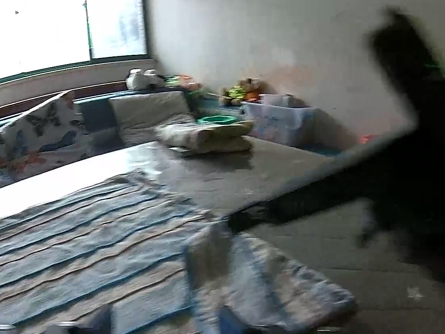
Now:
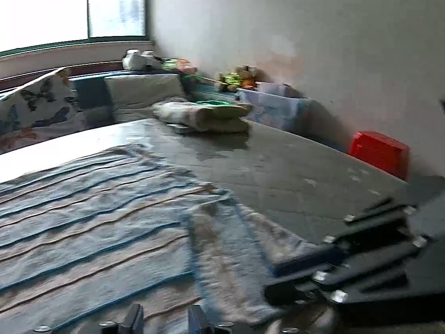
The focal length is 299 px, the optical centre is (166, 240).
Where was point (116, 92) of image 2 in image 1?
[122, 113]
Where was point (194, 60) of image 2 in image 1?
[197, 76]
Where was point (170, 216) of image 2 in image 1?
[170, 248]
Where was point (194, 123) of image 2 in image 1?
[196, 146]
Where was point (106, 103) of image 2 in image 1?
[112, 125]
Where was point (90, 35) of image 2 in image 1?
[93, 56]
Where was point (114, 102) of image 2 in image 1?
[120, 123]
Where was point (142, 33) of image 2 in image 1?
[143, 51]
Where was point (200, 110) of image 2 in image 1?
[200, 131]
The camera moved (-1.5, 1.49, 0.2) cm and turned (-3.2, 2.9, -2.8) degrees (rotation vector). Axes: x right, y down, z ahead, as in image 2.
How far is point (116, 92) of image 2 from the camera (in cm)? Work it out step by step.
In image 1: (122, 113)
Lens distortion: too large to triangulate
Depth by eye ≈ 193.6 cm
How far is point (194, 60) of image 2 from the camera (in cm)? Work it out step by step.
In image 1: (197, 76)
Lens distortion: too large to triangulate
Depth by eye ≈ 233.9 cm
